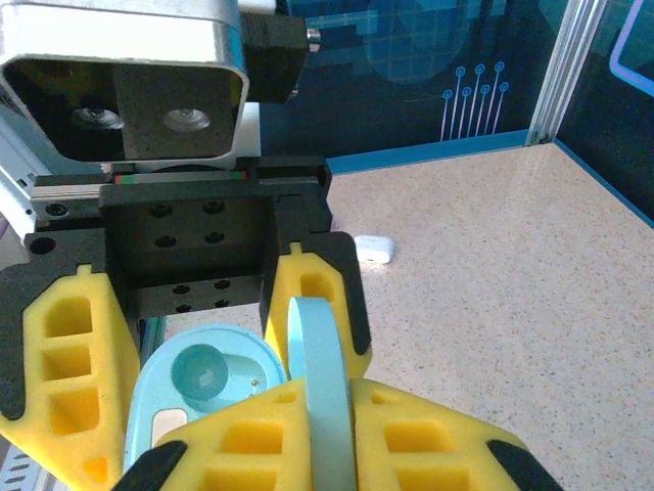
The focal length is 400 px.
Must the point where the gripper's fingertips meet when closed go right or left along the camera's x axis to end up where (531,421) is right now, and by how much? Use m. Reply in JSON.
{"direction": "right", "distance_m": 0.204}

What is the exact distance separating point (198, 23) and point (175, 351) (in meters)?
0.077

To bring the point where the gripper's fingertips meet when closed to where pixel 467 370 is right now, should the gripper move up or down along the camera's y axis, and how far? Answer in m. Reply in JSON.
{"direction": "down", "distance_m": 0.100}

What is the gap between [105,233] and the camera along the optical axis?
0.114 metres

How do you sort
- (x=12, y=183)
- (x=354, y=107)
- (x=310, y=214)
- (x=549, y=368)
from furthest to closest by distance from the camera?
(x=354, y=107), (x=549, y=368), (x=12, y=183), (x=310, y=214)

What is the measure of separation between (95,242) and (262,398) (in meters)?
0.068

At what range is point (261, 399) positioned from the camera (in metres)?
0.078

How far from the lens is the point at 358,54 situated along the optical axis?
2.175 ft

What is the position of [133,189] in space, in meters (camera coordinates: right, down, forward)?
(-0.059, -0.018, 0.120)

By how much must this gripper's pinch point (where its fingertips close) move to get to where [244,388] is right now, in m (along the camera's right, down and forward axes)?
(-0.024, 0.002, 0.014)

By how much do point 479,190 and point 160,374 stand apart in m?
0.654

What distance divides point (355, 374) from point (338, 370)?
1.69 inches

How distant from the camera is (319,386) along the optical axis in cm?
7.5

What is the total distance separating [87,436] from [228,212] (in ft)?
0.236

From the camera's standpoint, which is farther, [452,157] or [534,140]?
[534,140]

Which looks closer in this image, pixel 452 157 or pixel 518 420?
pixel 518 420

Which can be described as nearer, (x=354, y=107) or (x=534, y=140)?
(x=354, y=107)

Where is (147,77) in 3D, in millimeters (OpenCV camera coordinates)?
(-33, -32, 73)

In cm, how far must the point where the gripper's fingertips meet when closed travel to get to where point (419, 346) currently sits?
39.8

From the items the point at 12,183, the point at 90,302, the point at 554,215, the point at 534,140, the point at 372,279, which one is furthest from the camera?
the point at 534,140

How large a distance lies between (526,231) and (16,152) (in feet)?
2.082

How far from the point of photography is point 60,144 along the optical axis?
89 mm

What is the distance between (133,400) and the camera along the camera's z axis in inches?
3.91

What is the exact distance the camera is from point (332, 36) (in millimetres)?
636

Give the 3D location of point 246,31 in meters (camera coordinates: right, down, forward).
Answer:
(-0.018, -0.047, 0.086)

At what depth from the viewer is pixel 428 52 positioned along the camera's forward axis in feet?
2.232

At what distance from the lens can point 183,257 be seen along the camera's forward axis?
0.142m
